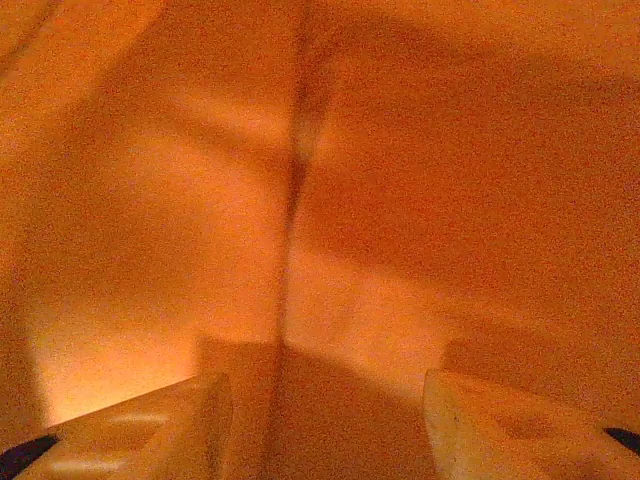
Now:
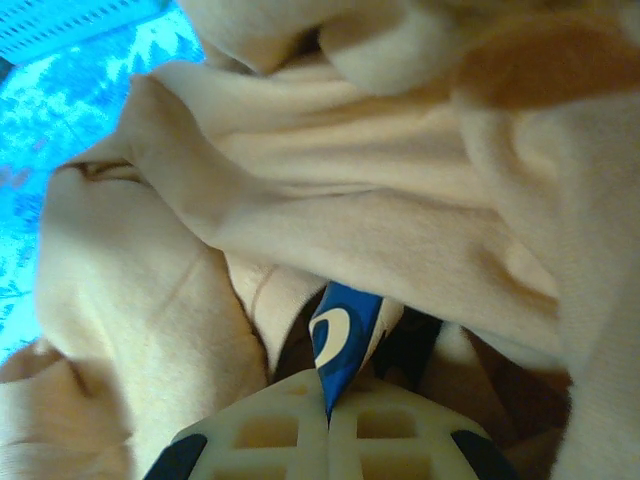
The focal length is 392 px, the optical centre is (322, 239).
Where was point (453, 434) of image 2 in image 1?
on the gripper
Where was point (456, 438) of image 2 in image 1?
on the gripper
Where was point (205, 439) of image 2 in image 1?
on the gripper
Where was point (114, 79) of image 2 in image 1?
out of view
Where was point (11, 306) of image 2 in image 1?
out of view
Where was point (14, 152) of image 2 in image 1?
out of view
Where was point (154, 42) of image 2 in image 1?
out of view
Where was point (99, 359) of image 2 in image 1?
out of view
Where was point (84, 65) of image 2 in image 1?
out of view
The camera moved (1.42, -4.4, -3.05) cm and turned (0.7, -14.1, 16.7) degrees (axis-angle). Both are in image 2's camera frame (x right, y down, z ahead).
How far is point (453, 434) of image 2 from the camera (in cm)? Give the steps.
Match in image 1: it moves with the camera, so can't triangulate
Depth ≈ 6.2 cm
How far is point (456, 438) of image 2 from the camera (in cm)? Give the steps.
Match in image 1: it moves with the camera, so can't triangulate
Depth ≈ 6.1 cm
